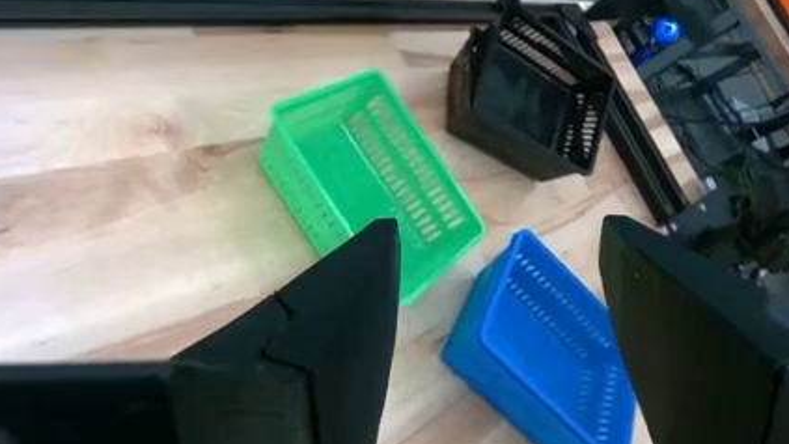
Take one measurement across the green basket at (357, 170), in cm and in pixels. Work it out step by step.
Actual span ≈ 15.5 cm
Edge pixels: (304, 96), (434, 283)
Span in the image = √((434 − 304)² + (283 − 96)²) = 228 px
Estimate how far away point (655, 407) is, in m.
0.084
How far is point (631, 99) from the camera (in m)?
0.876
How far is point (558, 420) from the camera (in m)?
0.412
